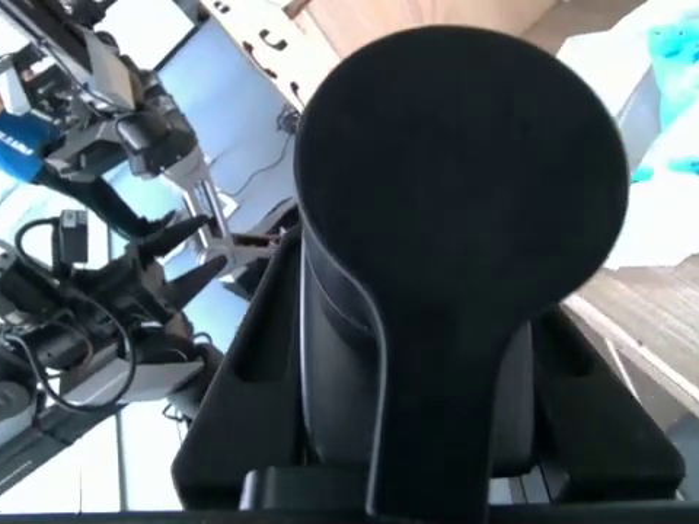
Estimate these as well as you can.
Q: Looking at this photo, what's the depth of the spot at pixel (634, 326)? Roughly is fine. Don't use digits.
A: forty-two centimetres
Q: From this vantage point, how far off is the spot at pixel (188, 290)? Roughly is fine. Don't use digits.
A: fifty-five centimetres
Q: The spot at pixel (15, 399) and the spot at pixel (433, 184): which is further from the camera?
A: the spot at pixel (15, 399)
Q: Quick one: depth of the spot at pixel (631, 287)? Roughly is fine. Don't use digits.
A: forty-four centimetres
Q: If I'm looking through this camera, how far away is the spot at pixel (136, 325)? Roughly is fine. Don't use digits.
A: forty-nine centimetres
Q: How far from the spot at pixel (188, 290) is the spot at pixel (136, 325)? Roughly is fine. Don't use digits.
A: eight centimetres
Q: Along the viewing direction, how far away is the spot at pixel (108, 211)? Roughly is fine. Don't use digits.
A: two hundred nineteen centimetres
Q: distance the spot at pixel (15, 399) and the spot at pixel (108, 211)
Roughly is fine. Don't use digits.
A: one hundred ninety-six centimetres
